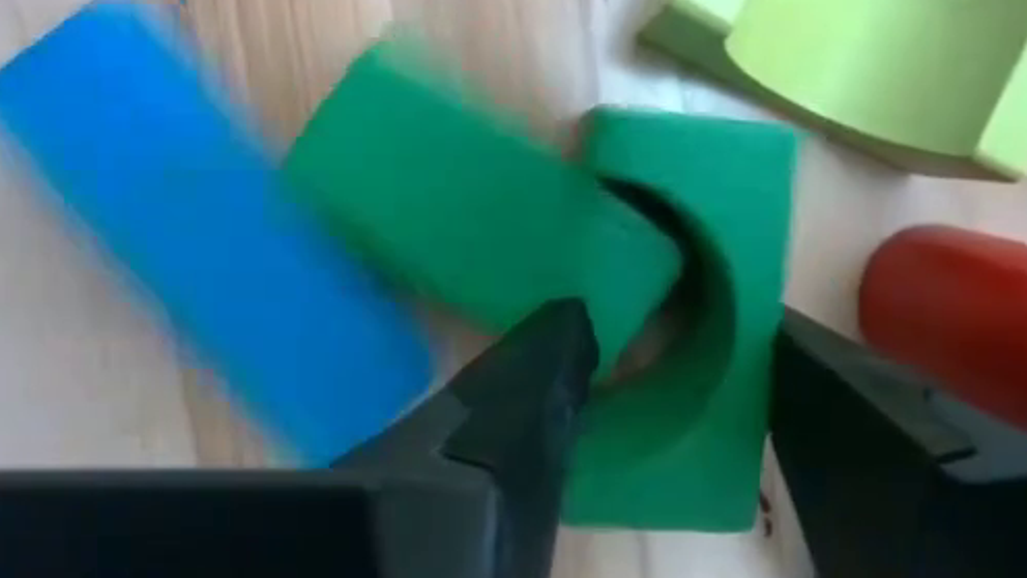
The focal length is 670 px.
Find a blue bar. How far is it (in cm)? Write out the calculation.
Position in the image: (189, 212)
Edge pixels: (144, 289), (278, 174)
Size in pixels = √((278 − 144)² + (289 − 174)²) = 177 px
Real size ≈ 2.5 cm
Distance = focal length × real size / size in pixels = 670 × 2.5 / 177 = 9.5 cm
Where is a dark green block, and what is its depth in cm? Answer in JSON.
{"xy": [475, 239], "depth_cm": 10.0}
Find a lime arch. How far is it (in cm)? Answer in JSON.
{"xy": [864, 30], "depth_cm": 10.6}
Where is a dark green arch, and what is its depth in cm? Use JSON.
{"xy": [702, 320], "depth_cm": 10.9}
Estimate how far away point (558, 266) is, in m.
0.101
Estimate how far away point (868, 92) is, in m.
0.105
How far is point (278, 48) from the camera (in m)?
0.108
